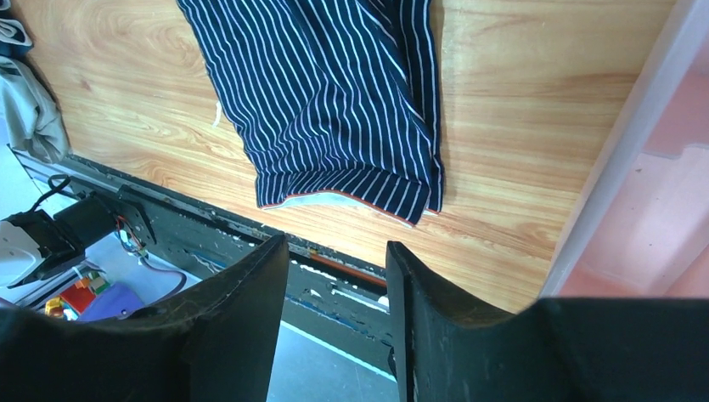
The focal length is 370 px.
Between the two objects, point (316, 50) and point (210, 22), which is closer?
point (316, 50)

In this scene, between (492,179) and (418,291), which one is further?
(492,179)

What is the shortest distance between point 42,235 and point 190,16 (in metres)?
0.392

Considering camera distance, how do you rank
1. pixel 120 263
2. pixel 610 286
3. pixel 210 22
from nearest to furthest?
pixel 610 286 < pixel 210 22 < pixel 120 263

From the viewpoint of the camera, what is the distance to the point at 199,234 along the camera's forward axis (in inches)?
17.70

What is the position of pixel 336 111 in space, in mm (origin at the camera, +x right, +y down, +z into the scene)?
(-11, -55, 225)

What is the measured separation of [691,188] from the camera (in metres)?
0.159

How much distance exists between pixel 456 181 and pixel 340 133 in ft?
0.251

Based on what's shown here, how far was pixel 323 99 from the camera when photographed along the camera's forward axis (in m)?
0.227

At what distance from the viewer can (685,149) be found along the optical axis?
153 millimetres

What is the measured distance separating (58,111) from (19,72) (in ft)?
0.182

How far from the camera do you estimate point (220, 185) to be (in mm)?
360

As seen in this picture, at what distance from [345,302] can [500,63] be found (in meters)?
0.260

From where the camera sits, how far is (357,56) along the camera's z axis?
0.201 meters

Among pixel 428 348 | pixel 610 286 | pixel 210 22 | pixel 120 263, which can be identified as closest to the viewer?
pixel 428 348

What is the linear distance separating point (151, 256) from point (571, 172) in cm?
59.3

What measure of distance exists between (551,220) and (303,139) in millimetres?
160

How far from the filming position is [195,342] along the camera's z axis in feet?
0.203

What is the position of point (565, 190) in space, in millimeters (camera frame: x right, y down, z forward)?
(109, -5, 189)

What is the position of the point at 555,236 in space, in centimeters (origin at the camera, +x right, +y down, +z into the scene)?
(11.3, 2.0, 20.6)

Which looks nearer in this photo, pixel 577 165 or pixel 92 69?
pixel 577 165

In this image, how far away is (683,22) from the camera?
13.3 cm

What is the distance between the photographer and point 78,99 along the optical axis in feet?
1.380
